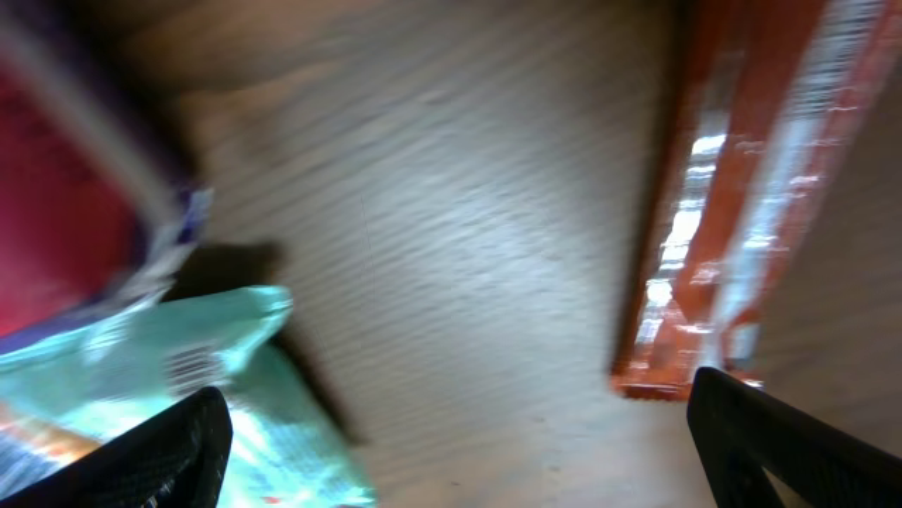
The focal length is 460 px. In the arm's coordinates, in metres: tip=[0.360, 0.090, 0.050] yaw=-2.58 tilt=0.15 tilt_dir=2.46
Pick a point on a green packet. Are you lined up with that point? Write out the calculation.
Green packet: at (107, 373)
Where the gripper would land: (438, 258)
Gap right in the image ~ -0.094 m
Gap up in the image ~ -0.018 m
Image right, in the arm's axes = (cos(yaw), sin(yaw)) = (cos(-2.58), sin(-2.58)) = (-0.846, -0.533)
Image up, in the arm's axes = (-sin(yaw), cos(yaw)) = (0.533, -0.846)
Move = gap right * image right + gap up * image up = -0.094 * (-0.846, -0.533) + (-0.018) * (0.533, -0.846) = (0.070, 0.065) m
Target = tip + move = (0.360, 0.090) + (0.070, 0.065) = (0.430, 0.155) m
Distance to move = sqrt(0.070**2 + 0.065**2) = 0.096 m
Lined up (within 0.02 m)? 0.096 >= 0.02, so no
